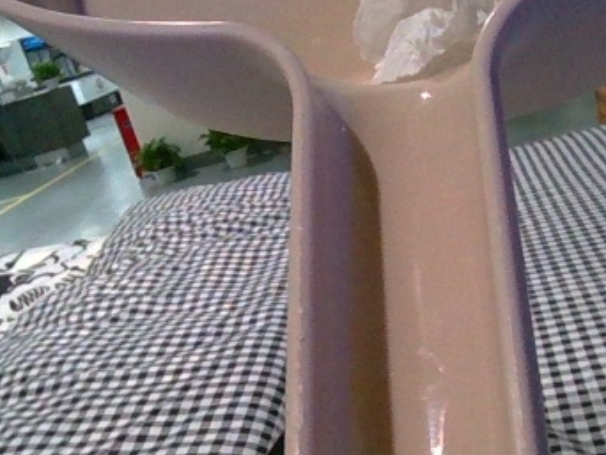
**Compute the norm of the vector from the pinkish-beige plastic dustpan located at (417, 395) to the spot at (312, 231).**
approx. 2.7 centimeters

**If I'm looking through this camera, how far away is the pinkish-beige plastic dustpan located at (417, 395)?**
approx. 9.5 centimeters

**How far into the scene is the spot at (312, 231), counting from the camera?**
approx. 9.8 centimeters

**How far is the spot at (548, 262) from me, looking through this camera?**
approx. 97.3 centimeters

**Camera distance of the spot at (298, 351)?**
approx. 8.7 centimeters

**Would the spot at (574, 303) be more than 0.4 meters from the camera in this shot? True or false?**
true

